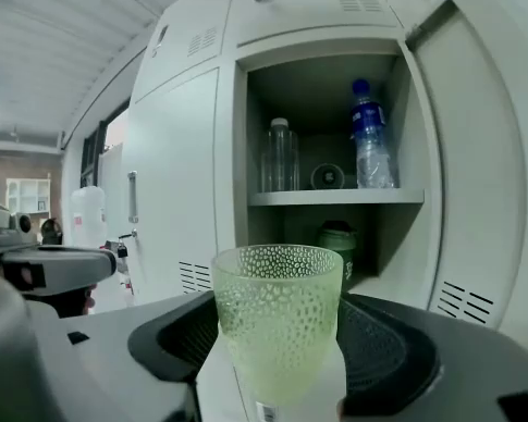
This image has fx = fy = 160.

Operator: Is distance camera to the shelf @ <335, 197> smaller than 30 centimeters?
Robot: Yes
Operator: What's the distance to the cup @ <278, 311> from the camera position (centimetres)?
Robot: About 5.9 centimeters
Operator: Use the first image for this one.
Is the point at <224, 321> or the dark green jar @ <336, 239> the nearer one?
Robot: The point at <224, 321>
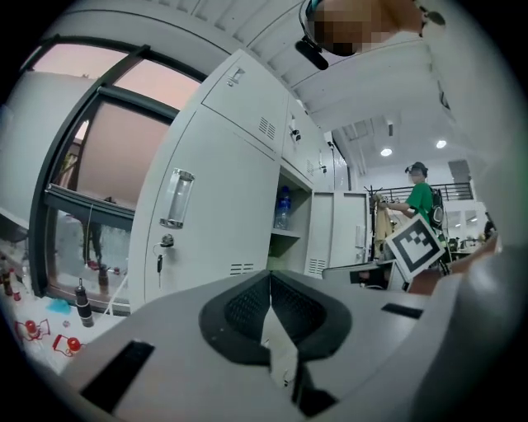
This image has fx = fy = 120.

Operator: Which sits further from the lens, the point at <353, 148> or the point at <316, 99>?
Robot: The point at <353, 148>
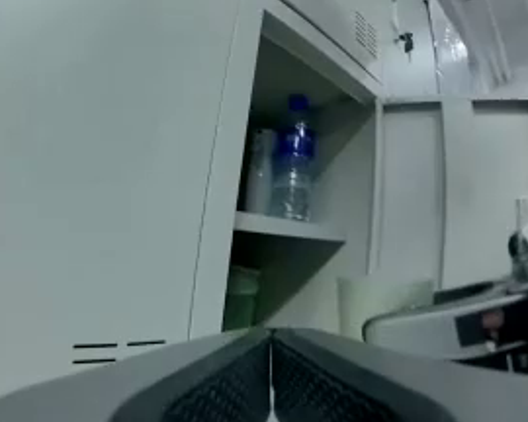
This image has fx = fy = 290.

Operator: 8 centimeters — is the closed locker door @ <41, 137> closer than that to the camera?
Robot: No
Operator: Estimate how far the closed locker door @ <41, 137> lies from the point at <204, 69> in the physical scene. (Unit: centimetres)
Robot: About 13.4 centimeters
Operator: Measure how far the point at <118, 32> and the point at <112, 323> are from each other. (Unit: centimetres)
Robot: About 20.1 centimeters
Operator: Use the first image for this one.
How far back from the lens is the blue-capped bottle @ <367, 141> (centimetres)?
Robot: About 25.4 centimeters
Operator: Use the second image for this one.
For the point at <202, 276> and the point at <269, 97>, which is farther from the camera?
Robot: The point at <269, 97>
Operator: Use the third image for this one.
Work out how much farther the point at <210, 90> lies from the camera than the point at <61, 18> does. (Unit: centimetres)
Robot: About 8.0 centimeters
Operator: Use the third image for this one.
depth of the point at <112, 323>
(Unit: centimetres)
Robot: About 17.8 centimeters
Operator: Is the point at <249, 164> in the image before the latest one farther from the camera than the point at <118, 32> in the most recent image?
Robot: Yes
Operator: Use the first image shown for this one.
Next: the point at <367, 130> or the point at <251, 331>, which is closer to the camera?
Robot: The point at <251, 331>
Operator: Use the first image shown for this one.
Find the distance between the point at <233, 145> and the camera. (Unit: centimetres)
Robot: About 21.1 centimeters
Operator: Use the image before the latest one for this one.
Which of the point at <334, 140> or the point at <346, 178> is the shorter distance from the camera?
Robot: The point at <346, 178>
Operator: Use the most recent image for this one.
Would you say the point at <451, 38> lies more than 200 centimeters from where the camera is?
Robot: No
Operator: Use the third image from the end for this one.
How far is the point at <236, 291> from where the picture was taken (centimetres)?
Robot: About 6.4 centimeters
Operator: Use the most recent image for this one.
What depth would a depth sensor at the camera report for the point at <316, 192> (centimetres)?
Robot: About 51.7 centimeters
